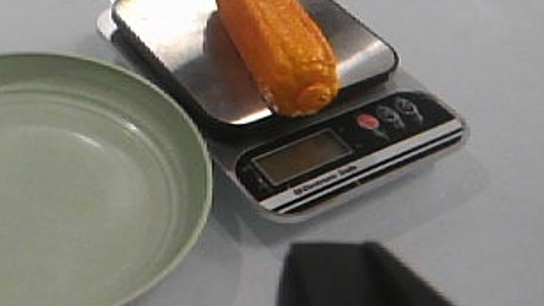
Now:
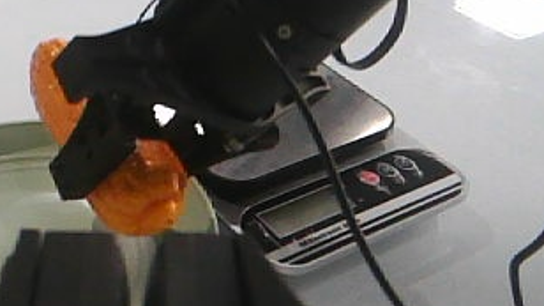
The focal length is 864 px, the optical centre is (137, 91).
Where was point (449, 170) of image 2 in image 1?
[450, 115]
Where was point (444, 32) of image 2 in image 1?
out of view
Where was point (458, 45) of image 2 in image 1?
out of view
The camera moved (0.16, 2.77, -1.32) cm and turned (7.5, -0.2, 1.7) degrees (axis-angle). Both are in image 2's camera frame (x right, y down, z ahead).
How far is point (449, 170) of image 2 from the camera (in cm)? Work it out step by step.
Same point in image 1: (450, 115)
Lens distortion: small
Corrected for the turn = (450, 115) rotated by (-7.5, 0.2, -1.7) degrees = (459, 220)
Shift in y = 220 - 170 = 50 px
Pixels from centre = 220 - 91 = 129 px
Depth = (focal length * move down - pixels from centre * move ahead) / shift = (864 * 2.77 - 129 * (-1.32)) / 50 = (2393.28 - (-170.28)) / 50 = 2563.56 / 50 = 51.3 cm
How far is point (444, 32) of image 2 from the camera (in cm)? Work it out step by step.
Same point in image 1: out of view, so can't triangulate
Depth: about 71.0 cm
